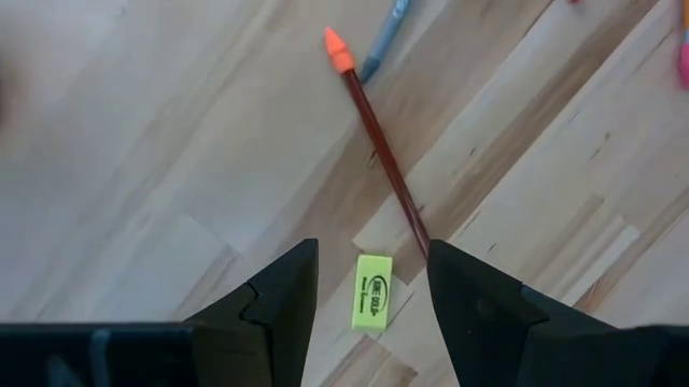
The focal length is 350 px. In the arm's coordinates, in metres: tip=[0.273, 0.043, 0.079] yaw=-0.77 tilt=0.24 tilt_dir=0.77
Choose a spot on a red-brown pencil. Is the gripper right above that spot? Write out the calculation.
Red-brown pencil: at (338, 52)
Where the gripper would land: (363, 211)
Error right in the image ≈ -0.014 m
Error up in the image ≈ 0.086 m
Image right, in the arm's axes = (cos(yaw), sin(yaw)) = (cos(-0.77), sin(-0.77)) = (0.718, -0.696)
Image up, in the arm's axes = (-sin(yaw), cos(yaw)) = (0.696, 0.718)
Move = error right · image right + error up · image up = -0.014 · (0.718, -0.696) + 0.086 · (0.696, 0.718) = (0.050, 0.071) m
Target = tip + move = (0.273, 0.043) + (0.050, 0.071) = (0.323, 0.114) m
Distance to move = √(0.050² + 0.071²) = 0.087 m
Lined up (within 0.02 m)? 0.087 ≥ 0.02, so no
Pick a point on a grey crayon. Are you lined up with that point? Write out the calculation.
Grey crayon: at (398, 17)
Where the gripper would land: (363, 211)
Error right in the image ≈ 0.018 m
Error up in the image ≈ 0.107 m
Image right, in the arm's axes = (cos(yaw), sin(yaw)) = (cos(-0.77), sin(-0.77)) = (0.718, -0.696)
Image up, in the arm's axes = (-sin(yaw), cos(yaw)) = (0.696, 0.718)
Move = error right · image right + error up · image up = 0.018 · (0.718, -0.696) + 0.107 · (0.696, 0.718) = (0.087, 0.064) m
Target = tip + move = (0.273, 0.043) + (0.087, 0.064) = (0.360, 0.107) m
Distance to move = √(0.087² + 0.064²) = 0.108 m
Lined up (within 0.02 m)? 0.108 ≥ 0.02, so no
